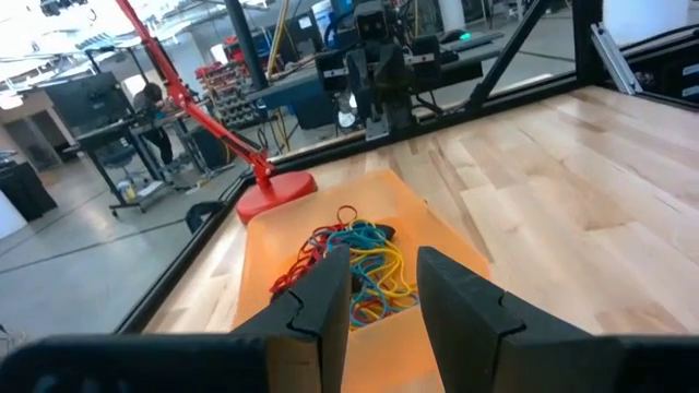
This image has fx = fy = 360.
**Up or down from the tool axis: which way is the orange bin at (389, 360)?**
down

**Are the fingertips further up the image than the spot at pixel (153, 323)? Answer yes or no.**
yes

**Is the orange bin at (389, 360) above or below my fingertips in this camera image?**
below

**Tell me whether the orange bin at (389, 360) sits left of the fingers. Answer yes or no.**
no

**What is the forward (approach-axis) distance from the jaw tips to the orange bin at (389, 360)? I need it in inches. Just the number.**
3

